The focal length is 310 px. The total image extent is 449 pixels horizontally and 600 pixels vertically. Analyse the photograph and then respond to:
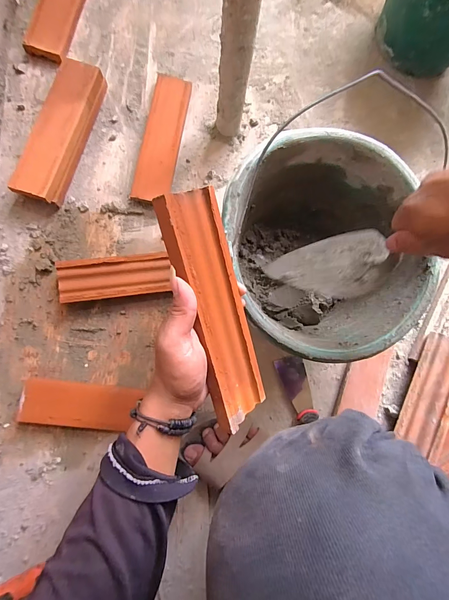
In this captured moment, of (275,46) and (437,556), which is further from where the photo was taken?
(275,46)

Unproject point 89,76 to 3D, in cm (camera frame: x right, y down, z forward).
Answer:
(-20.7, -34.3, 47.0)

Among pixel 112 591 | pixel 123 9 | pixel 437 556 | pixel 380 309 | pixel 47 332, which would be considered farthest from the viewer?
pixel 123 9

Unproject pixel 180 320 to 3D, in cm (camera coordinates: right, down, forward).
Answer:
(-3.6, 1.7, 24.7)

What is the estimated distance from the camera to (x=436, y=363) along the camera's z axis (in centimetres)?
48.7

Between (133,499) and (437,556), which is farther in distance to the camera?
(133,499)

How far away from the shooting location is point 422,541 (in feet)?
0.336

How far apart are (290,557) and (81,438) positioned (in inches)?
17.38

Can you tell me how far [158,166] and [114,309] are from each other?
23.7cm

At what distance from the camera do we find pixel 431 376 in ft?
1.584

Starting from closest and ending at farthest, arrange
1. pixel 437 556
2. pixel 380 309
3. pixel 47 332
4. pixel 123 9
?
pixel 437 556
pixel 380 309
pixel 47 332
pixel 123 9

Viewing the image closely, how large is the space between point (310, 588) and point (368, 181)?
428 millimetres

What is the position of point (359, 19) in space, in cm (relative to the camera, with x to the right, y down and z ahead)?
(26.4, -54.6, 59.5)

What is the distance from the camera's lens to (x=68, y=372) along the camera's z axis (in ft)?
1.522

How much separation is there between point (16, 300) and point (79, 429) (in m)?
0.217

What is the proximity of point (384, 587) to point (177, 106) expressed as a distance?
23.19 inches

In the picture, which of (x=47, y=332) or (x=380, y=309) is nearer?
(x=380, y=309)

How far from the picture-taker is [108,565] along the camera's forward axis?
217 millimetres

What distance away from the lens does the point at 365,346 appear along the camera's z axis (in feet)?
1.128

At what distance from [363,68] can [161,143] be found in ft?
1.375

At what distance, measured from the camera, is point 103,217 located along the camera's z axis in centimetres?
49.4

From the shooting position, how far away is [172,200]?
0.812 ft

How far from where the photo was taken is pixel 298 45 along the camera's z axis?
57.5 cm
